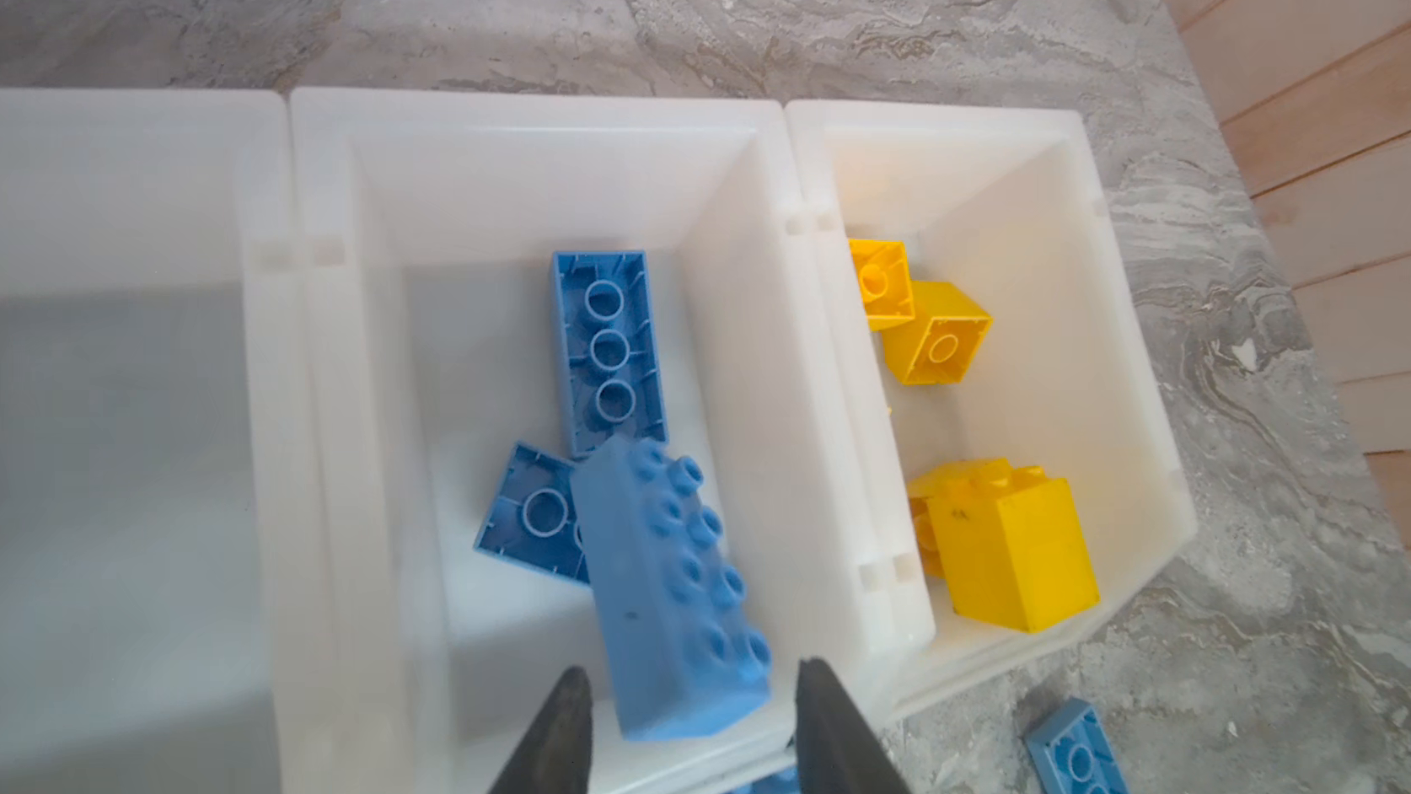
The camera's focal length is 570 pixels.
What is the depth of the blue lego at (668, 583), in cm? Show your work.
True span ≈ 3.5 cm
Edges: (594, 599), (735, 570)
Span in pixels = √((735 - 594)² + (599 - 570)²) = 144 px
Depth = focal length · true span / span in pixels = 570 · 3.5 / 144 = 13.9 cm
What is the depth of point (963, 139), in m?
0.187
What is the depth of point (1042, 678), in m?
0.250
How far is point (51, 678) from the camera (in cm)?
14.9
